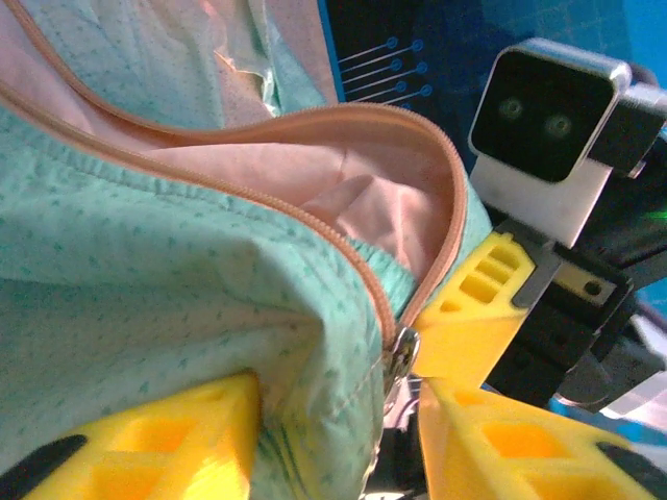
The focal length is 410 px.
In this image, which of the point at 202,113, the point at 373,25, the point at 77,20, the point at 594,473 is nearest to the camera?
the point at 594,473

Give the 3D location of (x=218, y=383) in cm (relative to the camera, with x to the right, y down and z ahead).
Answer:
(-2.4, 2.8, 8.4)

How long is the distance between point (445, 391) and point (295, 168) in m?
0.090

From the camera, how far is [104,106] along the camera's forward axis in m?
0.220

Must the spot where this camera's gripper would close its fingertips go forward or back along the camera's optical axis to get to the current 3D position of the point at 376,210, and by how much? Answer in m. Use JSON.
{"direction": "forward", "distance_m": 0.019}

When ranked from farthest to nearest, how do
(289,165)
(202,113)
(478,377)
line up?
(202,113) > (289,165) > (478,377)

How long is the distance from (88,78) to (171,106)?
6.0 cm

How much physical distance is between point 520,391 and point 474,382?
63 millimetres

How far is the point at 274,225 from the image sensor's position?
0.089 metres

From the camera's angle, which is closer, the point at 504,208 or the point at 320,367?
the point at 320,367

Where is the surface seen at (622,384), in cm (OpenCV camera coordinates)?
(17.9, 8.4, 24.8)

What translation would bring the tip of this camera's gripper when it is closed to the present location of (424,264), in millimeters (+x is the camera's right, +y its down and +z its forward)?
(24, -30, 20)

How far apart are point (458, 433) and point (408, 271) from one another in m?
0.049

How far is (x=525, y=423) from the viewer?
6.9 cm

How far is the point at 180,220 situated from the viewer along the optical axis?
0.278 feet

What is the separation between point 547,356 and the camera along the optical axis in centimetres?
16.4

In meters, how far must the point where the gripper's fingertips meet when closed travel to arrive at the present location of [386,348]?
0.016

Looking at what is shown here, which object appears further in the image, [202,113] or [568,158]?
[202,113]

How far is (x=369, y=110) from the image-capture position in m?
0.141

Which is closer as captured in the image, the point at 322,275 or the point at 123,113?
the point at 322,275

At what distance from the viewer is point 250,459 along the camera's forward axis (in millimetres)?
74

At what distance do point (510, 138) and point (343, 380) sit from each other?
12.2 centimetres

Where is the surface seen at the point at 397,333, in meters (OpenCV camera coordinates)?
(0.016, 0.021, 0.099)

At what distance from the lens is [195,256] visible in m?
0.083

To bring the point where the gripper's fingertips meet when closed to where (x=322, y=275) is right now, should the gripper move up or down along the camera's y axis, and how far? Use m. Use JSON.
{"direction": "up", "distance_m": 0.029}

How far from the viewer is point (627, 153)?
5.54 inches

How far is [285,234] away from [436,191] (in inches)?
2.32
